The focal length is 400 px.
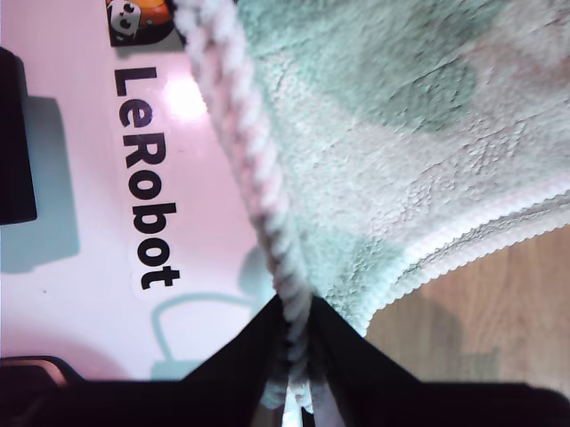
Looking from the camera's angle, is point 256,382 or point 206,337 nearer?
point 256,382

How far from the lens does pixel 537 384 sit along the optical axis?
238mm

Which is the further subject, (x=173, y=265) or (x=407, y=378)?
(x=173, y=265)

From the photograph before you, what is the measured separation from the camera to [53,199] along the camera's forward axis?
0.211m

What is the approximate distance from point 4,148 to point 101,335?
107 millimetres

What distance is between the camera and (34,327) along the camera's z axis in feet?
0.714

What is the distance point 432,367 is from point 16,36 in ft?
0.929

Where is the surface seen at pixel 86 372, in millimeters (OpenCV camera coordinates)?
(-112, 86, 222)

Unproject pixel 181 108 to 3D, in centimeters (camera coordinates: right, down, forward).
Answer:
(-5.7, -5.6, 21.0)

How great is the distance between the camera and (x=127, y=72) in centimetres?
20.6

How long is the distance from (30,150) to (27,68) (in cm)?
4.1

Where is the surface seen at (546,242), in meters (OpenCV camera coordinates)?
(0.143, 0.015, 0.227)

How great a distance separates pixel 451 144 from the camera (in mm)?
204

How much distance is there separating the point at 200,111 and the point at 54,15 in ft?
0.278

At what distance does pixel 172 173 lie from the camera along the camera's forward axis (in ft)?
0.699

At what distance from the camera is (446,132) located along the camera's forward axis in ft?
0.670

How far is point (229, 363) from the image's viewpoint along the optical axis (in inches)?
3.31

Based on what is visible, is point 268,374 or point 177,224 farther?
point 177,224

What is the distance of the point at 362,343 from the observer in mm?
93

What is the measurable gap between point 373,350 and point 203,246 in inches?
5.70

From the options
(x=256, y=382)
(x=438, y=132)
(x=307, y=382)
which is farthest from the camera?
(x=438, y=132)

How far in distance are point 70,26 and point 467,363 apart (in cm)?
27.9

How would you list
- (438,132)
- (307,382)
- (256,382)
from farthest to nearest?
(438,132), (307,382), (256,382)
